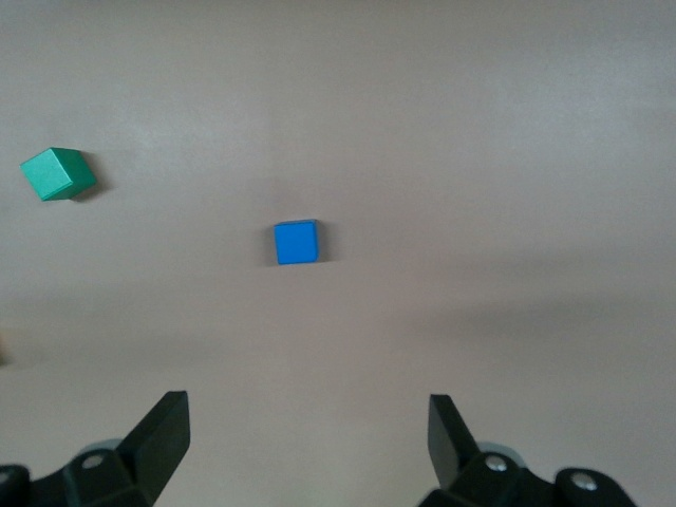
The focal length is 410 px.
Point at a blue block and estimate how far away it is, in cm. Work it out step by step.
Position in the image: (297, 238)
Edge pixels: (276, 244), (317, 240)
Size in pixels = sqrt((317 - 276)^2 + (244 - 240)^2) = 41 px
Physical size: about 5.0 cm
Depth = focal length * physical size / size in pixels = 410 * 5.0 / 41 = 50.0 cm
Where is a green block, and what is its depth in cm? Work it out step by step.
Position in the image: (57, 173)
Edge pixels: (34, 188), (83, 159)
Size in pixels = sqrt((83 - 34)^2 + (188 - 159)^2) = 57 px
Physical size: about 6.7 cm
Depth = focal length * physical size / size in pixels = 410 * 6.7 / 57 = 48.2 cm
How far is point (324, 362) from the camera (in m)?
0.583
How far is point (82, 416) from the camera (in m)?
0.605
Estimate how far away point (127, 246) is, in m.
0.557
